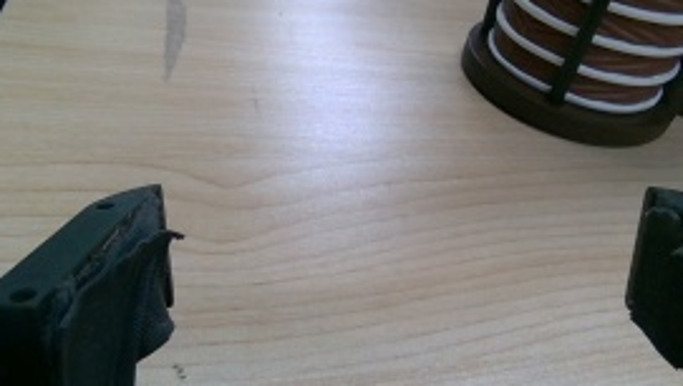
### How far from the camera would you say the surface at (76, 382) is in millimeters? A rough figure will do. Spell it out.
Sixty-seven millimetres

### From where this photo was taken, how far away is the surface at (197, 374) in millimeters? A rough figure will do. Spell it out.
One hundred thirty-four millimetres

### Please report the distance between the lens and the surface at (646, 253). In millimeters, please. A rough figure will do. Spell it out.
Ninety-four millimetres

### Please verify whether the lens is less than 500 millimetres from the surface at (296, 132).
Yes

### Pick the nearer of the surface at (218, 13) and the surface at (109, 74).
The surface at (109, 74)

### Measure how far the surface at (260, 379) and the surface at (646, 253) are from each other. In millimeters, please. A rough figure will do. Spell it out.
Ninety-one millimetres

